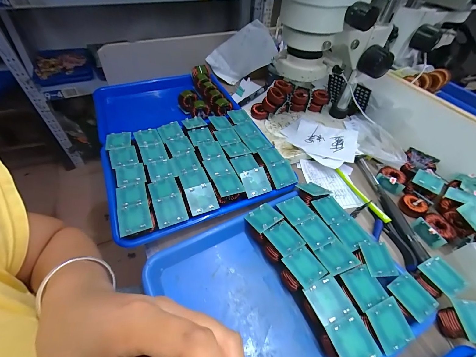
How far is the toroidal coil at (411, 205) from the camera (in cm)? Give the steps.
Endpoints: (399, 199), (426, 212)
Actual size ≈ 5.7 cm
Size in pixels = √((426 − 399)² + (212 − 199)²) = 30 px
Focal length ≈ 230 px
Distance from the camera = focal length × actual size / size in pixels = 230 × 5.7 / 30 = 43.7 cm
